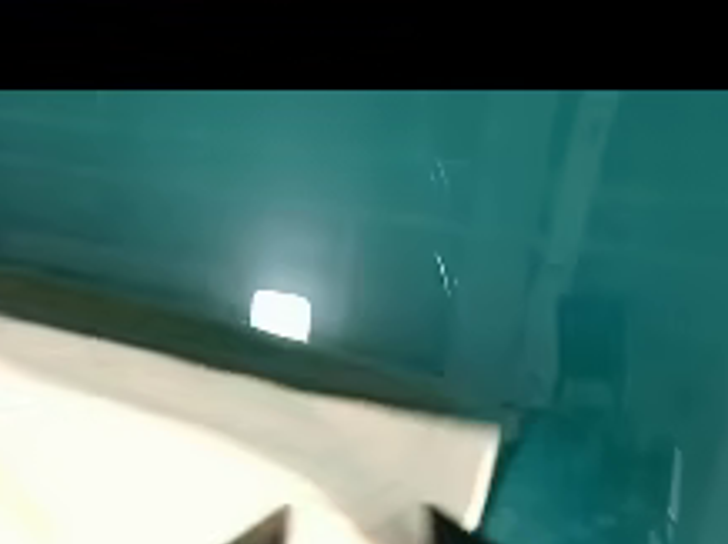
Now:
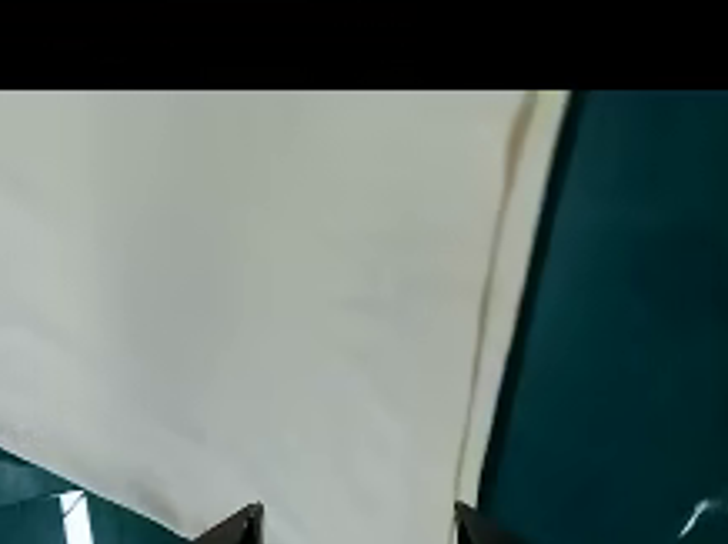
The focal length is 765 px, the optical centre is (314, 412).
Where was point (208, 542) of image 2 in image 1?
on the gripper
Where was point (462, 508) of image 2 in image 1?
on the gripper
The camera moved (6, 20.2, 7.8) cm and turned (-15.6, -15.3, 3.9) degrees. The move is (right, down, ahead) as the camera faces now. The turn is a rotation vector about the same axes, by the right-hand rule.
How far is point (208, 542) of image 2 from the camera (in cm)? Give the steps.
Match in image 1: it moves with the camera, so can't triangulate
Depth by eye ≈ 14.3 cm
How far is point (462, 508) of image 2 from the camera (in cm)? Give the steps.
Match in image 1: it moves with the camera, so can't triangulate
Depth by eye ≈ 16.3 cm
